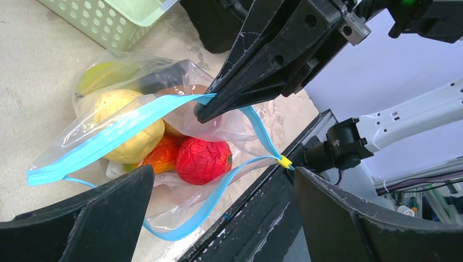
Suppose the picture is shown in a mirror. Does the basket @ <114, 21> then appear on the left?
Answer: no
If the gripper visits the yellow fruit @ <111, 100> and then comes home, is the homeward part of the trip rightward as seen from the wrist camera?
Answer: yes
